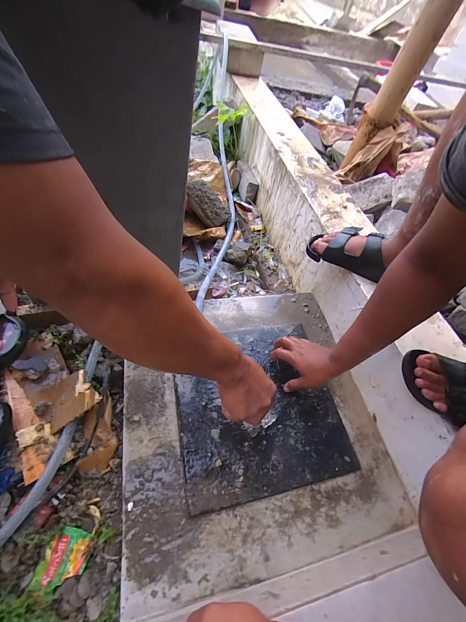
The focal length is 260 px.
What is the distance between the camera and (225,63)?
4.716 ft

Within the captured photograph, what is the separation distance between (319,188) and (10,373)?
3.108 feet

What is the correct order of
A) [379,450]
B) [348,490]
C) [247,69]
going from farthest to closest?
[247,69] → [379,450] → [348,490]

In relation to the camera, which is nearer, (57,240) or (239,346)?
(57,240)

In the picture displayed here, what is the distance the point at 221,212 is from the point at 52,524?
94.7 cm

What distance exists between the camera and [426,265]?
33.8 centimetres

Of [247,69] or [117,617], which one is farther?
[247,69]

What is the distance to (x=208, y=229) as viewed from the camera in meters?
0.926

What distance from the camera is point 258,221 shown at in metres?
1.110

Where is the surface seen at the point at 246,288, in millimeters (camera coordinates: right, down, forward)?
(44, -74, 860)

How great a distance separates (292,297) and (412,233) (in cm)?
32.5

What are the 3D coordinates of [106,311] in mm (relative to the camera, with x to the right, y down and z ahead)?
(-104, 0, 214)

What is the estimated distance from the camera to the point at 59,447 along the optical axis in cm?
46.6

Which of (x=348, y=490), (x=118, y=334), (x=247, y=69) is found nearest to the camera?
(x=118, y=334)

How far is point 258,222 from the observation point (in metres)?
1.109

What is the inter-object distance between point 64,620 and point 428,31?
1576 millimetres

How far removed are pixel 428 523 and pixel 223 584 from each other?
14.90 inches

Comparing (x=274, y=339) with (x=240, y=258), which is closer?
(x=274, y=339)

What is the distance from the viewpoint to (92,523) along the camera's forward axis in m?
0.442

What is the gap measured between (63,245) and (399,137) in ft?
3.980

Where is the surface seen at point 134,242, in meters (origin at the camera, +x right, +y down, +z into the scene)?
(-0.083, -0.057, 0.219)

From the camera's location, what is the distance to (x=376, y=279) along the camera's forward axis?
1.938ft

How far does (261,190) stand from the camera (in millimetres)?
1127
